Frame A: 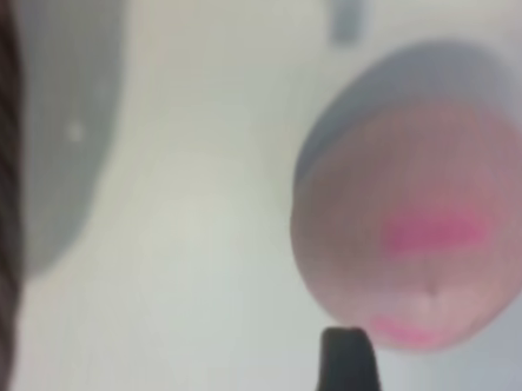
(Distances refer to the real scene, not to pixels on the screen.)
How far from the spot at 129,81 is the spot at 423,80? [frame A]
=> 0.065 m
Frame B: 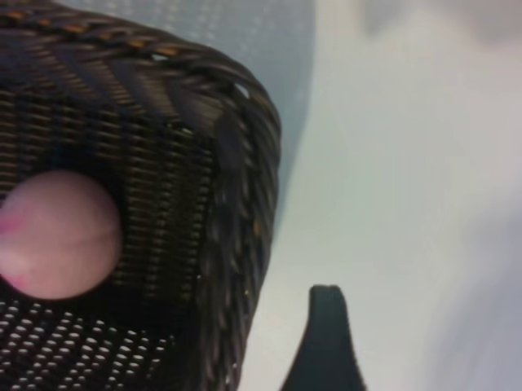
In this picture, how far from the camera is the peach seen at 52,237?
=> 0.182 m
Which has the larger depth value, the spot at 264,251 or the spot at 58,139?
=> The spot at 58,139
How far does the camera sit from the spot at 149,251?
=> 0.214 m
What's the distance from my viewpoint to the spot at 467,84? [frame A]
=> 0.135 m
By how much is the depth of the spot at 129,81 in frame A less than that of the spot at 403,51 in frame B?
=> 0.061 m
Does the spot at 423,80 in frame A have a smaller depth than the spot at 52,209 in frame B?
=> Yep
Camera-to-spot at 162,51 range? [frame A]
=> 0.127 m
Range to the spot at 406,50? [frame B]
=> 0.191 m
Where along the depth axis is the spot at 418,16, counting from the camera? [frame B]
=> 0.188 m
